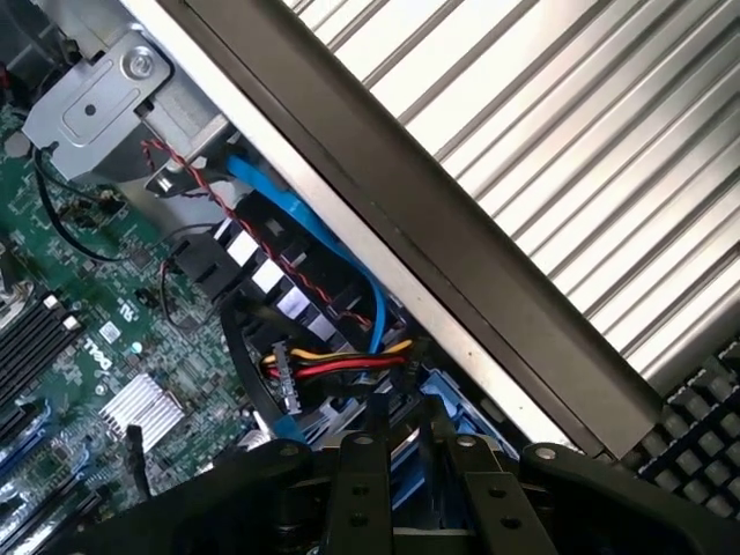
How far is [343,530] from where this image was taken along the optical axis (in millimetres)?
72

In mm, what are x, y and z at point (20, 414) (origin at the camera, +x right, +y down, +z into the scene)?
(-253, 96, 325)

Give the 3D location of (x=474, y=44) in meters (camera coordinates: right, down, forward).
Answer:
(0.081, -0.184, 0.350)

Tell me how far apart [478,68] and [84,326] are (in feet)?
1.164

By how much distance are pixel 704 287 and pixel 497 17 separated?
262 mm

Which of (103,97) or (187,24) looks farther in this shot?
(103,97)

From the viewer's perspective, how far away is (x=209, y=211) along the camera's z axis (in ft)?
1.115

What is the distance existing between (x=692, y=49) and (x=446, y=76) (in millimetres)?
186

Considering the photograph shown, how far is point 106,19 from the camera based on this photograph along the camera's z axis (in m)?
0.249

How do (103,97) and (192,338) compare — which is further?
(192,338)

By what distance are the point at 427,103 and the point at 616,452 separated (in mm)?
277

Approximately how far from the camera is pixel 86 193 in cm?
33.4

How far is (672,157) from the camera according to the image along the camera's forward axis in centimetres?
34.5

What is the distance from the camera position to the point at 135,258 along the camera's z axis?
1.086 feet

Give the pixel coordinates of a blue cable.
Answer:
[305,214]

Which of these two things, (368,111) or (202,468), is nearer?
(368,111)

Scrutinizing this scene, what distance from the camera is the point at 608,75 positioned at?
346 millimetres

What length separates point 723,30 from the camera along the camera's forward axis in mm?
341
